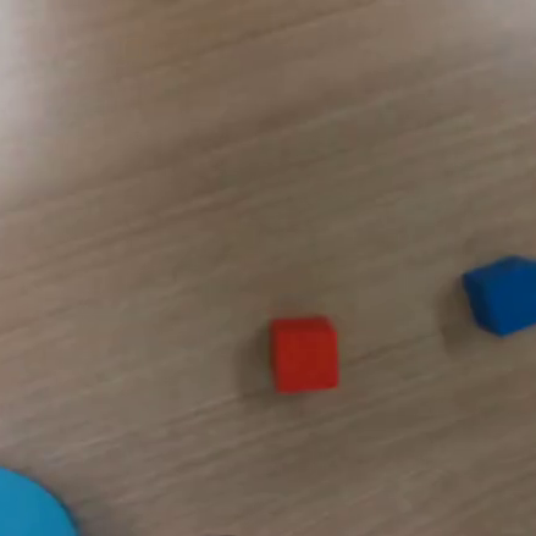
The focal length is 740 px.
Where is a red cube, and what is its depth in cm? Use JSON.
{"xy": [304, 354], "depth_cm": 30.1}
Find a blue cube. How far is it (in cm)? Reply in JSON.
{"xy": [508, 294], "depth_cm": 31.3}
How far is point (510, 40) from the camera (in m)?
0.322
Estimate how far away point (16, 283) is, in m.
0.307
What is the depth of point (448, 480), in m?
0.348
